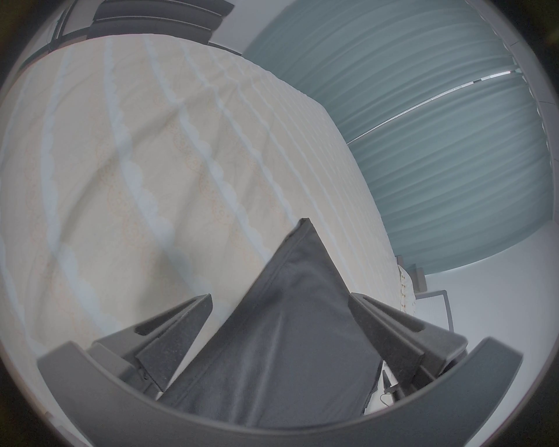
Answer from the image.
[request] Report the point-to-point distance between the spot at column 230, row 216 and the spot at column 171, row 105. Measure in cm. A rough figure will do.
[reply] ~15 centimeters
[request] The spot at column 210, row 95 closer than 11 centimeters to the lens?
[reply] no
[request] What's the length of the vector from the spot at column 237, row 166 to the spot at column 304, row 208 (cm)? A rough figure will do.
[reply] ~13 centimeters
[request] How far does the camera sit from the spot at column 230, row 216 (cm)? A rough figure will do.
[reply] ~15 centimeters
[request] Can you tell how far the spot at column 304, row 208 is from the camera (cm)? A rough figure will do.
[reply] ~25 centimeters
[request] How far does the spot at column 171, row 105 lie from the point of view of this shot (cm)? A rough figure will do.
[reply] ~12 centimeters
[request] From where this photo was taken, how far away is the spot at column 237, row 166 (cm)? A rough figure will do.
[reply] ~17 centimeters
